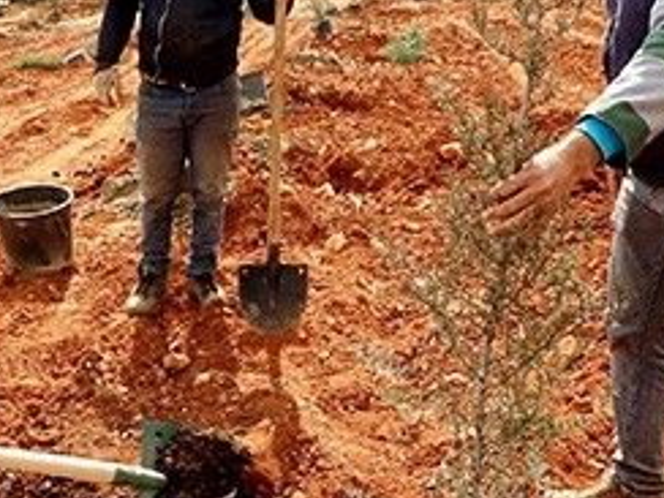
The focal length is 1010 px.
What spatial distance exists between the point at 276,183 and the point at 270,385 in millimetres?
935

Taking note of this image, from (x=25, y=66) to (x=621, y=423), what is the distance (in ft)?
35.1

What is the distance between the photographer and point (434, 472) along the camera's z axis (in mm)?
3510

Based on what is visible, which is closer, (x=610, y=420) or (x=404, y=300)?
(x=610, y=420)

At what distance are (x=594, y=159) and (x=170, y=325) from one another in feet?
9.01

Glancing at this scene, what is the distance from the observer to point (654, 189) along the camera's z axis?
277 centimetres

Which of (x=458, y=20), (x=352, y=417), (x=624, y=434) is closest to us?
(x=624, y=434)

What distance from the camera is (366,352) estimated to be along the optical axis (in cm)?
271

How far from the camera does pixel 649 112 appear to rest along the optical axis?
7.11ft

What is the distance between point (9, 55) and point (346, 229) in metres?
10.4

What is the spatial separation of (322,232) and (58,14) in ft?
57.2

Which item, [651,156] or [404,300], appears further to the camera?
[404,300]

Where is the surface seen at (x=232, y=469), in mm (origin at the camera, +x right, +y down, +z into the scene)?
(-323, 715, 3250)

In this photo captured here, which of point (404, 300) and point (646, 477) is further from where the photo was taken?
point (404, 300)

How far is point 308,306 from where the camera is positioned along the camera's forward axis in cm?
479

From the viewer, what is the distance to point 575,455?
3.74 metres

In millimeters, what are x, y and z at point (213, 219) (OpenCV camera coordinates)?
(-548, -137, 4622)

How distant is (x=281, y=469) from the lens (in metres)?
3.43

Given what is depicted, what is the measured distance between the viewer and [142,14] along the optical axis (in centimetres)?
440

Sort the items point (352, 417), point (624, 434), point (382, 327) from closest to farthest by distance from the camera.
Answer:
point (624, 434) → point (352, 417) → point (382, 327)

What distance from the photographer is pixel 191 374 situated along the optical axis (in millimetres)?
4109

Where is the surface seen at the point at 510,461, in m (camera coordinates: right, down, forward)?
(0.39, 0.49, 2.44)

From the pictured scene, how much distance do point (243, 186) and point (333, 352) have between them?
192 cm
